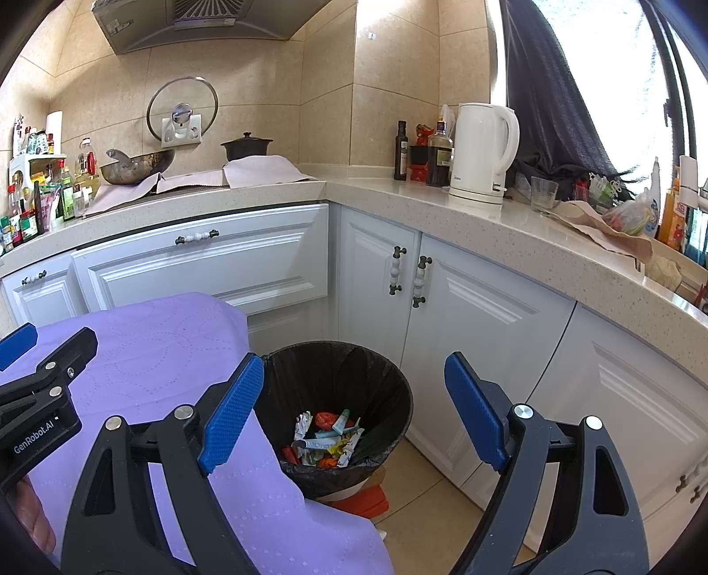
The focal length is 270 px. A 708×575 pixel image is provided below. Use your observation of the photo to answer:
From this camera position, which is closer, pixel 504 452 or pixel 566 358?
pixel 504 452

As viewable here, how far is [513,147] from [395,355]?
613 mm

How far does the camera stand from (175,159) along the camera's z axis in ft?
3.007

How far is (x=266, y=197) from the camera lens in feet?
2.306

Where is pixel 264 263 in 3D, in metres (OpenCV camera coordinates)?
(-0.259, -0.061, 0.749)

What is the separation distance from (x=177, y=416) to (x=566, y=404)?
1.662 ft

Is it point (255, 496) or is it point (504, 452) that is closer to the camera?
point (504, 452)

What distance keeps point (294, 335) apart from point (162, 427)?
3.081 feet

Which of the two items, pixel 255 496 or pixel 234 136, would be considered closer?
pixel 255 496

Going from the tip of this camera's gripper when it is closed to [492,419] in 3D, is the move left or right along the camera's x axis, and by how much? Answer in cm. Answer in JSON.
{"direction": "right", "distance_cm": 4.2}

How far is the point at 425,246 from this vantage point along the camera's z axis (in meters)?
0.547

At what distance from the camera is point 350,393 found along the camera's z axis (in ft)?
1.661

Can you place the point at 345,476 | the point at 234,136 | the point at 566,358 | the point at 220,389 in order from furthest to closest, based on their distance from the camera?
the point at 234,136 > the point at 566,358 > the point at 345,476 > the point at 220,389

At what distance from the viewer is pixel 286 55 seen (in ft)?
3.134

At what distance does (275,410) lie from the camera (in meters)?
0.442

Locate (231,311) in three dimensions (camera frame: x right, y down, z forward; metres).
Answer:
(-0.251, 0.053, 0.510)

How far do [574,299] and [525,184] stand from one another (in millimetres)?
609

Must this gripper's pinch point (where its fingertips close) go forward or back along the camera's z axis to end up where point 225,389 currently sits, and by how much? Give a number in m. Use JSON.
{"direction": "back", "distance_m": 0.044}

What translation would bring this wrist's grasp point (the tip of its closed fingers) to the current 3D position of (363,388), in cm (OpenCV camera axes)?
(1.5, 15.7, 36.0)

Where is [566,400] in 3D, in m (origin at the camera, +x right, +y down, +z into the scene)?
(0.349, 0.190, 0.321)

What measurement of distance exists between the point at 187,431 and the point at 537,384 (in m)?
0.498

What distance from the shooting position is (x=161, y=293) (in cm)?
59.8

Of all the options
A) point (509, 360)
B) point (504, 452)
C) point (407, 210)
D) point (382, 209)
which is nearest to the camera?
point (504, 452)

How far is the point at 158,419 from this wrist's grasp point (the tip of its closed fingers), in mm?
267

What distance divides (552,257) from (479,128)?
0.419 m

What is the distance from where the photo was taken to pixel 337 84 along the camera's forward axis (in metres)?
0.835

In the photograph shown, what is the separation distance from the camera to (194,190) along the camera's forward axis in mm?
620
